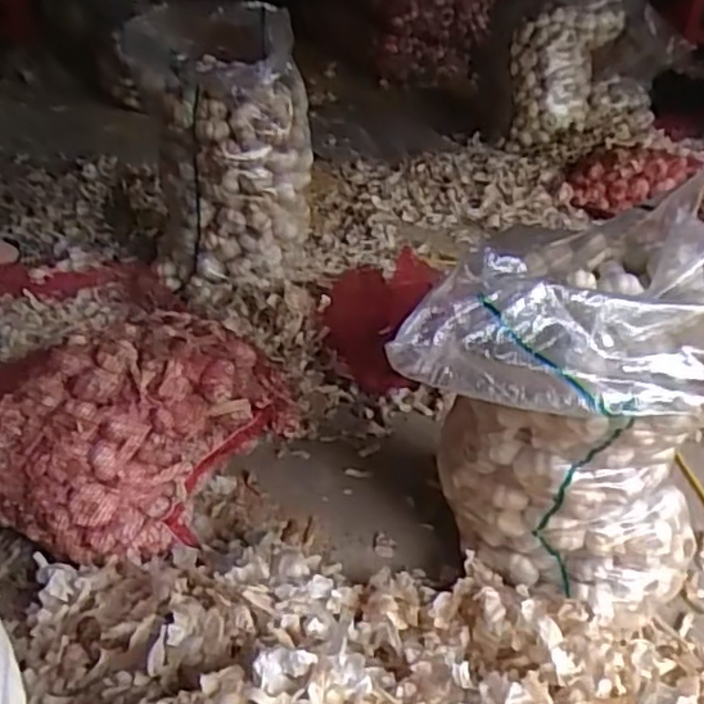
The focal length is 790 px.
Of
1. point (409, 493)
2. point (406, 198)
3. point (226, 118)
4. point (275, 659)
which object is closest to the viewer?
point (275, 659)

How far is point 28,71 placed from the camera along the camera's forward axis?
2246 mm

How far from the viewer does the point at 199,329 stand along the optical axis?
103.5cm

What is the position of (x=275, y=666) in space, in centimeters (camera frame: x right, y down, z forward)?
(-7.5, 30.6, 76.0)

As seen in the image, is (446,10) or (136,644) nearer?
(136,644)

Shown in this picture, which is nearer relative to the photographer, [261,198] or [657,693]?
[657,693]

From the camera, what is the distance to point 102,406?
932 millimetres

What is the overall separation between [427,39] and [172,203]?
1482 mm

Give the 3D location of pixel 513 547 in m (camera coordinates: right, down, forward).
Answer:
(0.192, 0.234, 0.931)

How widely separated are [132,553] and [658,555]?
0.629 metres

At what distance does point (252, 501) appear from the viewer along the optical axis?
1115 mm

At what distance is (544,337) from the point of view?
0.703m

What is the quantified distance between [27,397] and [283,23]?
0.768 meters

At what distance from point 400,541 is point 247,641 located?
0.948 ft

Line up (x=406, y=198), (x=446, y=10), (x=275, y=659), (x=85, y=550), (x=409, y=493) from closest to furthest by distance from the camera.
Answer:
(x=275, y=659), (x=85, y=550), (x=409, y=493), (x=406, y=198), (x=446, y=10)

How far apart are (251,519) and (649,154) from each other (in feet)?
4.835

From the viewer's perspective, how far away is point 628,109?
2302 mm

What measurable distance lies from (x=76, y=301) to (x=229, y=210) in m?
0.304

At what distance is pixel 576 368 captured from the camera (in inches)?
27.69

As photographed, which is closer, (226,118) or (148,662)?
(148,662)

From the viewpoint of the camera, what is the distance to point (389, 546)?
3.456 ft

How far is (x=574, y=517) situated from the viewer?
85.6 centimetres

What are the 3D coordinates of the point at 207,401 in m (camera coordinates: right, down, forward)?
(-0.179, 0.061, 0.976)
